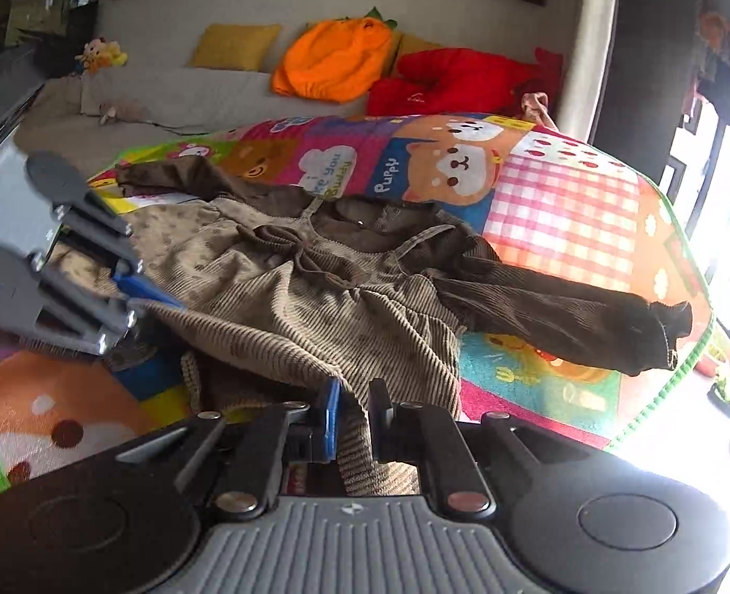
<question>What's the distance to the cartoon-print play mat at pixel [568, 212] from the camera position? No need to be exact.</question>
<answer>I'd say 44 centimetres.</answer>
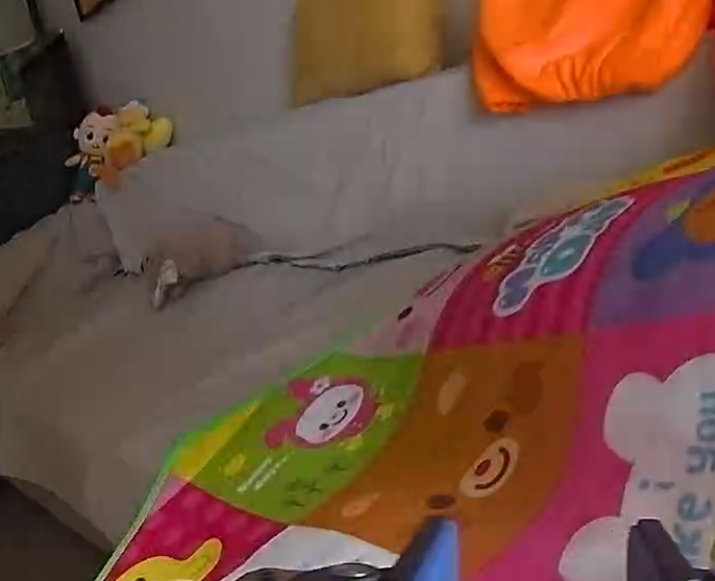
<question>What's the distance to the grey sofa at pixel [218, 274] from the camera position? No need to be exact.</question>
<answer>I'd say 153 centimetres.</answer>
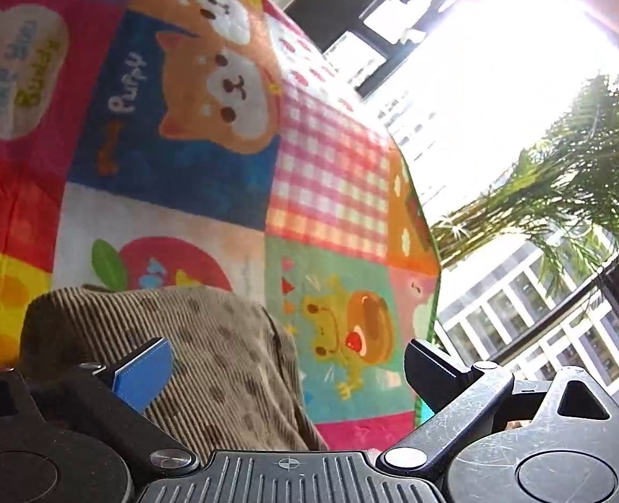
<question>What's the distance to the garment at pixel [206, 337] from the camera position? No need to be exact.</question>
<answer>I'd say 20 centimetres.</answer>
